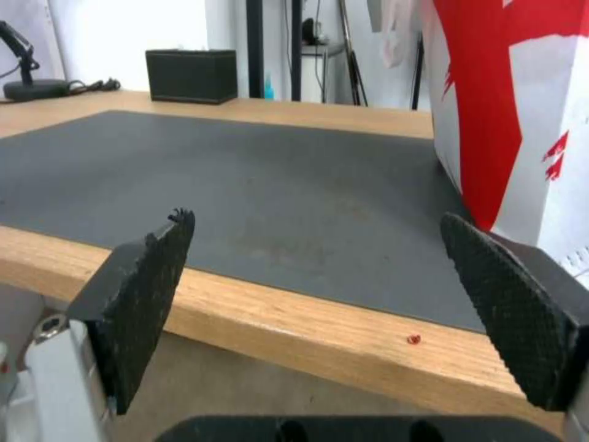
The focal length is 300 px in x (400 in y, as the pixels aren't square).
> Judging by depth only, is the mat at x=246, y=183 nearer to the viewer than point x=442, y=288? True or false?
false
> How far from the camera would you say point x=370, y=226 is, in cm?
Somewhere near 30.4 centimeters.
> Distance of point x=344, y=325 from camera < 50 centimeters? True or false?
true
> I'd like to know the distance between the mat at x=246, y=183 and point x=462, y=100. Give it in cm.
Straight line: 24.2 centimeters.
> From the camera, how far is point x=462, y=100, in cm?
Maybe 25.1 centimeters.
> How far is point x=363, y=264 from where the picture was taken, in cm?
Approximately 25.6 centimeters.
